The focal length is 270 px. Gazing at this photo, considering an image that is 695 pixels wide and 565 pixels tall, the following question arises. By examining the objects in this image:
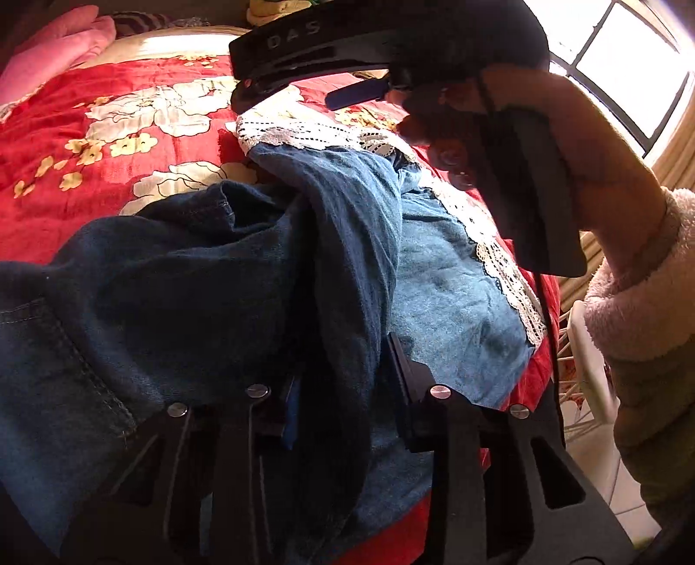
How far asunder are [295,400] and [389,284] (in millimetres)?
71

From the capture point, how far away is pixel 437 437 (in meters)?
0.062

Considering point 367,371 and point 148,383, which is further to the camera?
point 367,371

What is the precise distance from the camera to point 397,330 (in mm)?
137

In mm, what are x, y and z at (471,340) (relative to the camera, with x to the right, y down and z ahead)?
(83, 42, 162)

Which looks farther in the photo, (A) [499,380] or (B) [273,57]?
(A) [499,380]

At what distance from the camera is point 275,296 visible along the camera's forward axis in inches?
3.70

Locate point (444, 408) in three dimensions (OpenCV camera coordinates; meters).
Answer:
(0.028, 0.038, 0.067)

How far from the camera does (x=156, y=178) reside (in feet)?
0.457

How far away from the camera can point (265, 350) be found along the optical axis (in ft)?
0.302

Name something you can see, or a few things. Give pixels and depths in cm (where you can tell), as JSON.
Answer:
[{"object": "pants", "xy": [243, 277], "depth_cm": 8.7}, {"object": "fluffy pale sleeve", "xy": [638, 277]}]

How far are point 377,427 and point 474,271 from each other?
0.551 feet

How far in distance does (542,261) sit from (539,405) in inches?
8.57

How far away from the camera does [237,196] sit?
0.105 metres

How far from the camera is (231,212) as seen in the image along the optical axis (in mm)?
99

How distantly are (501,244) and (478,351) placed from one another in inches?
6.83

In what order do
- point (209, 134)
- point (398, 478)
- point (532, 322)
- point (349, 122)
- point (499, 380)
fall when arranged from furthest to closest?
1. point (349, 122)
2. point (532, 322)
3. point (209, 134)
4. point (499, 380)
5. point (398, 478)

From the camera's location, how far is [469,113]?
0.089 m
